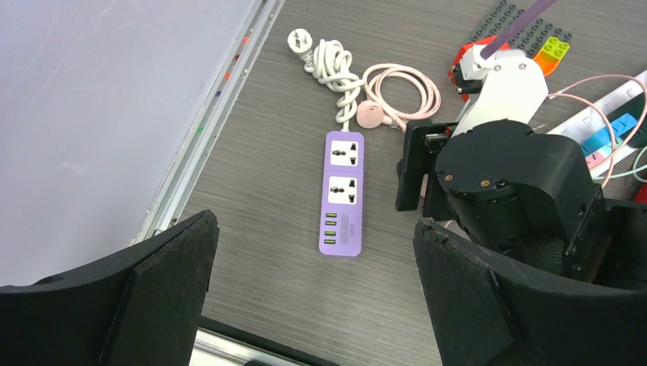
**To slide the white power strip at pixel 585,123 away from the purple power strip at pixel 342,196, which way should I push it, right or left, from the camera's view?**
right

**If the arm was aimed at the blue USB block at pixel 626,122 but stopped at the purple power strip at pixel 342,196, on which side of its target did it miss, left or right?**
left

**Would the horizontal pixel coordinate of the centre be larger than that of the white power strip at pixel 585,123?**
no

